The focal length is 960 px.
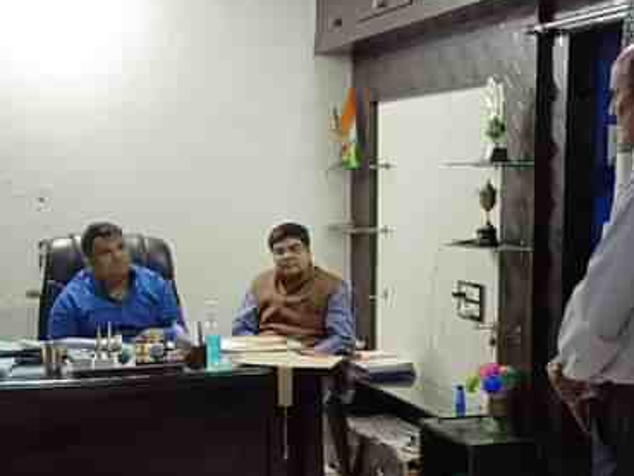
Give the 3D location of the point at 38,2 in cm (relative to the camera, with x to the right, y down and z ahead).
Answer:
(-131, -110, 455)

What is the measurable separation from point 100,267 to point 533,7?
1819 millimetres

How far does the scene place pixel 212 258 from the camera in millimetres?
4931

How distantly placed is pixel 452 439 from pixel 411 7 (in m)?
1.77

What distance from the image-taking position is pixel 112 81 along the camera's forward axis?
471 centimetres

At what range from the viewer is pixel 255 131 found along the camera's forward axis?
4.97 metres

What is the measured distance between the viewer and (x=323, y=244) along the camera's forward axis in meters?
5.11

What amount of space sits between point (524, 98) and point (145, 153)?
206 cm

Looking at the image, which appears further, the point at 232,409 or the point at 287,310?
the point at 287,310

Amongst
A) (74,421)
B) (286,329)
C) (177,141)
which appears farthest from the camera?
(177,141)

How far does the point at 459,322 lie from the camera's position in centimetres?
400

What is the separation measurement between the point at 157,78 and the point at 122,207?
2.16 feet

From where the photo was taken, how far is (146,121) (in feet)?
15.7

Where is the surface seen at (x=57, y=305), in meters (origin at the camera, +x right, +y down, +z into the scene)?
(-0.97, 0.25, 3.58)

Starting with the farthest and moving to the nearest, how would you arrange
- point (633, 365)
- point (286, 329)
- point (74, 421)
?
1. point (286, 329)
2. point (74, 421)
3. point (633, 365)

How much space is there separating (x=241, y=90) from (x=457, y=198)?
4.81 ft

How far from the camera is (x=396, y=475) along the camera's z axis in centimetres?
380

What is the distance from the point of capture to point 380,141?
4760 millimetres

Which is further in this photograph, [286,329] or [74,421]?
[286,329]

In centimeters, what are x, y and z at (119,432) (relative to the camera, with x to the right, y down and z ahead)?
(-63, 62, 305)

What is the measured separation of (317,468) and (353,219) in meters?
2.02

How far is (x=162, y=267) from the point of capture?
12.9 ft

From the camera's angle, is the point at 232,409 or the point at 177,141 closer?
the point at 232,409
